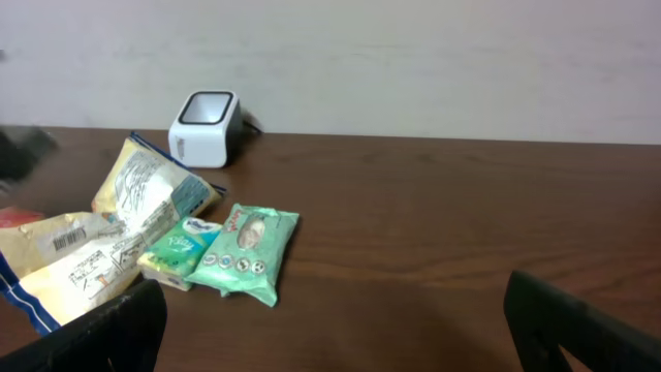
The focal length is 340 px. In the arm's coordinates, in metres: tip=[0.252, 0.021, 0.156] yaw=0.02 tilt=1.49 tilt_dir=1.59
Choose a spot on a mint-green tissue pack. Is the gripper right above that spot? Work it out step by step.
Mint-green tissue pack: at (242, 259)
Where the gripper would land: below the picture
Gap right in the picture ≈ -0.080 m
Gap up in the picture ≈ 0.165 m
Picture right, in the arm's axes = (cos(yaw), sin(yaw)) = (cos(0.02), sin(0.02)) = (1.000, 0.020)
Picture up, in the arm's axes = (-sin(yaw), cos(yaw)) = (-0.020, 1.000)
Move = gap right × picture right + gap up × picture up = -0.080 × (1.000, 0.020) + 0.165 × (-0.020, 1.000) = (-0.083, 0.163) m
New position = tip + move = (0.252, 0.021) + (-0.083, 0.163) = (0.169, 0.184) m
Distance to move = √((-0.083)² + 0.163²) = 0.183 m
Lined up (within 0.02 m)? 0.183 ≥ 0.02, so no
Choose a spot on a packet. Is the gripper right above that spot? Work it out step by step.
Packet: at (168, 261)
Where the gripper would land: below the picture
Gap right in the picture ≈ -0.145 m
Gap up in the picture ≈ 0.162 m
Picture right, in the arm's axes = (cos(yaw), sin(yaw)) = (cos(0.02), sin(0.02)) = (1.000, 0.020)
Picture up, in the arm's axes = (-sin(yaw), cos(yaw)) = (-0.020, 1.000)
Move = gap right × picture right + gap up × picture up = -0.145 × (1.000, 0.020) + 0.162 × (-0.020, 1.000) = (-0.148, 0.159) m
New position = tip + move = (0.252, 0.021) + (-0.148, 0.159) = (0.104, 0.180) m
Distance to move = √((-0.148)² + 0.159²) = 0.217 m
Lined up (within 0.02 m)? 0.217 ≥ 0.02, so no
